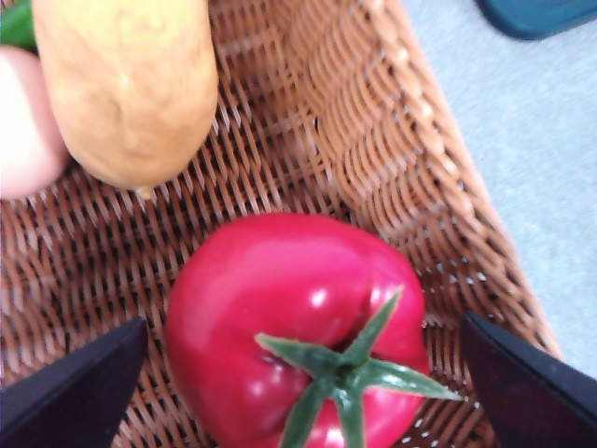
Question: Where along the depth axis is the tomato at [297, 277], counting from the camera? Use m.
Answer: The range from the camera to the tomato at [297, 277] is 0.111 meters.

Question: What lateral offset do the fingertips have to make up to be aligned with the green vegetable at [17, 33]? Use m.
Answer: The TCP must translate sideways to align with the green vegetable at [17, 33], by 0.118 meters to the left.

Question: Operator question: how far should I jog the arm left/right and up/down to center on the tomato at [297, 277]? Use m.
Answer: Aligning the claw with the tomato at [297, 277] in the gripper's frame takes 0.003 meters to the left and 0.019 meters up.

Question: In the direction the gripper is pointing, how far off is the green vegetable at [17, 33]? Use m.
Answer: The gripper's remaining advance to be level with the green vegetable at [17, 33] is 0.082 meters.

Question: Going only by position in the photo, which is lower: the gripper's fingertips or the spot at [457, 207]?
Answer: In the photo, the gripper's fingertips appear lower than the spot at [457, 207].

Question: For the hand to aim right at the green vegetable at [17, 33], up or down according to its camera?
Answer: As shown by the wrist cam, the gripper reaches the green vegetable at [17, 33] in aim by moving up.

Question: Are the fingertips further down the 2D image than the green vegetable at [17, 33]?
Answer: Yes.

